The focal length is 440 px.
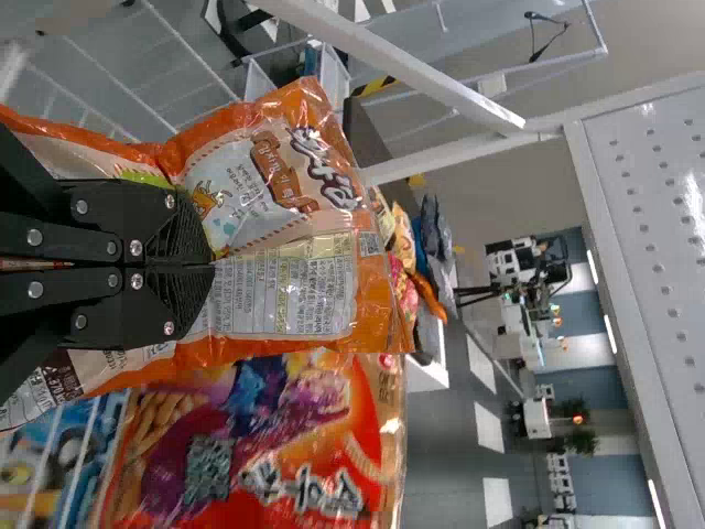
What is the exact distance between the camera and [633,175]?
0.33 m

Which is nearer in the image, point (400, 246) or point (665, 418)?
point (665, 418)

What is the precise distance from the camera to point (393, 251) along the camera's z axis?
139.4 centimetres

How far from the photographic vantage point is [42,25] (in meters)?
0.29

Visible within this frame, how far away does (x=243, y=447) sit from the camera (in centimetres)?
29.9

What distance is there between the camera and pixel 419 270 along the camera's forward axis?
5.053 feet

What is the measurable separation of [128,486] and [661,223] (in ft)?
1.35

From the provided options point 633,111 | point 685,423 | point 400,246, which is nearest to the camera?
point 685,423

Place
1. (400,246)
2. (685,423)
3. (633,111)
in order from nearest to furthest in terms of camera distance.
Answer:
(685,423) → (633,111) → (400,246)

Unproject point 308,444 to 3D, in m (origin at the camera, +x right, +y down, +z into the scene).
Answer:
(-0.034, 0.129, 0.305)

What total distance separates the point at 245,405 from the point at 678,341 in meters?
0.29

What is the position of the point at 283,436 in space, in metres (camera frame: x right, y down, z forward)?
(-0.052, 0.124, 0.305)

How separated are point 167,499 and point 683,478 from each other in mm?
318

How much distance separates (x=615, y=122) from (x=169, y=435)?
16.56 inches

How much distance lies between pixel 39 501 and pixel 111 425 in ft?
0.23

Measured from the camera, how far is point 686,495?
0.805 ft

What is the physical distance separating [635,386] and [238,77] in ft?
7.63

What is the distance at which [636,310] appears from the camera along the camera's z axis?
0.29 meters

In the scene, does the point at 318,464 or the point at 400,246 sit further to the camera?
the point at 400,246

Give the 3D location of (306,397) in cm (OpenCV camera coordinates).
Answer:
(-3.8, 10.1, 32.2)

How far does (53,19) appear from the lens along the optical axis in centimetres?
28.8

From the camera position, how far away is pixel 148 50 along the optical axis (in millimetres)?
1687

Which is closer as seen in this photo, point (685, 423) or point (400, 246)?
point (685, 423)
